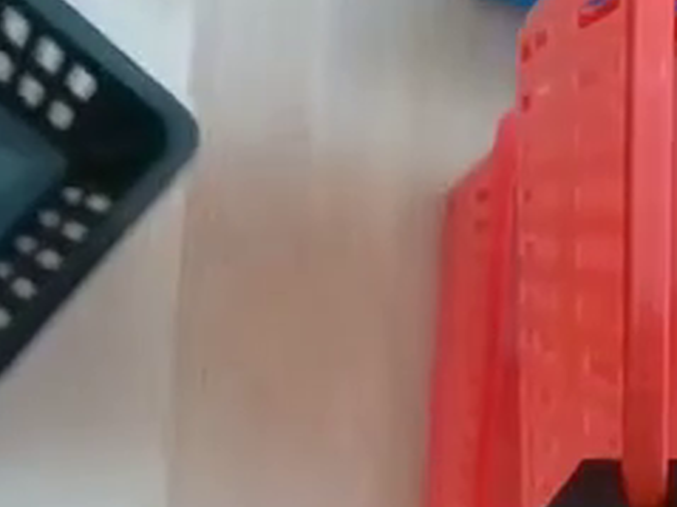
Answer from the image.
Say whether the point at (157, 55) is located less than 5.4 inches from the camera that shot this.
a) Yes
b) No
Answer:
b)
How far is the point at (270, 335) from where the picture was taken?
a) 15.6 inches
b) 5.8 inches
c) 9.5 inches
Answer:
c)
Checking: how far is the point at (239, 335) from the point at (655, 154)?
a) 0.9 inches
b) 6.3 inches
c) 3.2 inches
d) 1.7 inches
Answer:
b)
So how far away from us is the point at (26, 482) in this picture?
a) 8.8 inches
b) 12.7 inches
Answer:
a)
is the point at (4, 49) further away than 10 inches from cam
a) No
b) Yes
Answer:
a)
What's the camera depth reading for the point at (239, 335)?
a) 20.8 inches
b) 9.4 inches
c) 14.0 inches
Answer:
b)
